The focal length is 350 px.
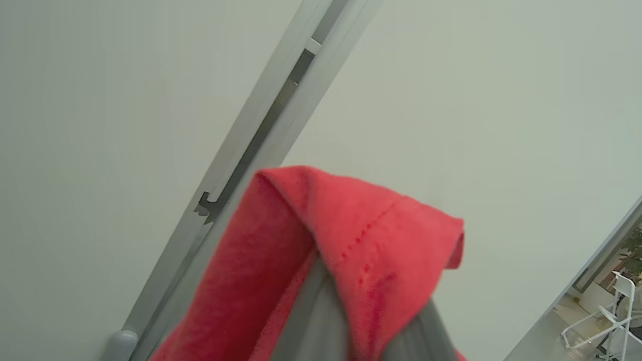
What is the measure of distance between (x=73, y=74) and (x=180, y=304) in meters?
0.374

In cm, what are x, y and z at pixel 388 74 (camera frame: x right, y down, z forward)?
(10.4, -16.2, 52.0)

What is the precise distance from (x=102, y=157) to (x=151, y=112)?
0.085m

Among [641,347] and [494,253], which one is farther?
[641,347]

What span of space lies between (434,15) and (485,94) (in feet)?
0.594

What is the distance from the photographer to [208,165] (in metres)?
0.506

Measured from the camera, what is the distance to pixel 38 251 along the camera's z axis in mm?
485

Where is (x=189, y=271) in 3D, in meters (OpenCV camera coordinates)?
(-0.207, 0.144, 0.574)

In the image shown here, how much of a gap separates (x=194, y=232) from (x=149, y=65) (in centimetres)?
24.7

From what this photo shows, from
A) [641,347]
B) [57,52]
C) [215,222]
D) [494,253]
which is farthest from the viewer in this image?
[641,347]

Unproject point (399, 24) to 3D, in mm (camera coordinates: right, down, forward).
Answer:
(114, -227, 492)

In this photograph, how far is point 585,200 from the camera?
833 mm

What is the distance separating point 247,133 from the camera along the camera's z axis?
19.87 inches

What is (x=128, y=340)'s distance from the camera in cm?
57.2

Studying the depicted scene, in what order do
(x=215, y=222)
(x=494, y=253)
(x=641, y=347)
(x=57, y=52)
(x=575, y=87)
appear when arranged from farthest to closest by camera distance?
(x=641, y=347) > (x=494, y=253) > (x=575, y=87) > (x=215, y=222) > (x=57, y=52)

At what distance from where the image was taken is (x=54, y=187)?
456 mm

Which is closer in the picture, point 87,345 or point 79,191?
point 79,191

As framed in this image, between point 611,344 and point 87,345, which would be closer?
point 87,345

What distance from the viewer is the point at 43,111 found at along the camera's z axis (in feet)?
1.364

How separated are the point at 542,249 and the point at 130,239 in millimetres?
921

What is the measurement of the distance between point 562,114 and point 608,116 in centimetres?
16.4

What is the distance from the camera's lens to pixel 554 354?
7.265ft

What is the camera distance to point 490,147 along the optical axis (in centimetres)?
64.6
